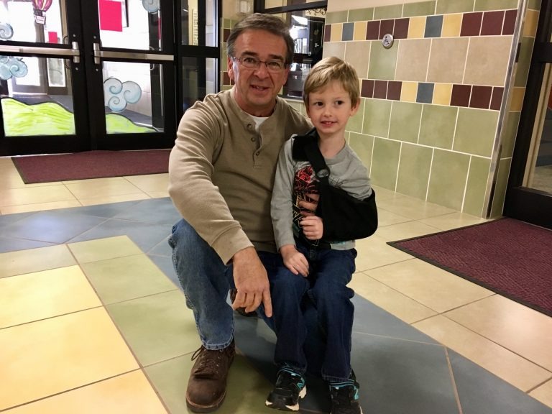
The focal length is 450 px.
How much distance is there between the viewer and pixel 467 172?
9.36 ft

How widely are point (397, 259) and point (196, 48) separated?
11.5ft

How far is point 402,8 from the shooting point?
3.12 meters

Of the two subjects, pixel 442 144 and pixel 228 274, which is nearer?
pixel 228 274

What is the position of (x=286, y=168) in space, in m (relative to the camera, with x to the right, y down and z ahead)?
(0.03, -0.11, 1.29)

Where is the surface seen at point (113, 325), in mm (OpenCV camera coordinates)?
(-535, 389, 1496)

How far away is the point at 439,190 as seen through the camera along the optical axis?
3.04 metres

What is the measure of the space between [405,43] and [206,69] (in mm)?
2496

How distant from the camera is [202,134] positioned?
1.25m

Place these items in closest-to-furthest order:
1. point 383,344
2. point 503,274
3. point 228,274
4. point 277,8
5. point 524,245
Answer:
1. point 228,274
2. point 383,344
3. point 503,274
4. point 524,245
5. point 277,8

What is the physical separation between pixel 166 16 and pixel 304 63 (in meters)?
1.44

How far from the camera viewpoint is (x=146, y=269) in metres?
1.93

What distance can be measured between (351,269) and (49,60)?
386cm

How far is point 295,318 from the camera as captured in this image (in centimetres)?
112

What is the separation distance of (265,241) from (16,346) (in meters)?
0.81

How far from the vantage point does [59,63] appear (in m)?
4.09

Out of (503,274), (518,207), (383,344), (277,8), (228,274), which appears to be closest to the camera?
(228,274)

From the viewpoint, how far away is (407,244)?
2344mm

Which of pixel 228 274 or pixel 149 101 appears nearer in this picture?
pixel 228 274

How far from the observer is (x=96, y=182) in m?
3.25

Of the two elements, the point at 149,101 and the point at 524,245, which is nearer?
the point at 524,245

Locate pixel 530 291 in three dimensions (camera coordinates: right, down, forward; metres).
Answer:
(1.04, 0.34, 1.85)

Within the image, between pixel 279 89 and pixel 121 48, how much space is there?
138 inches
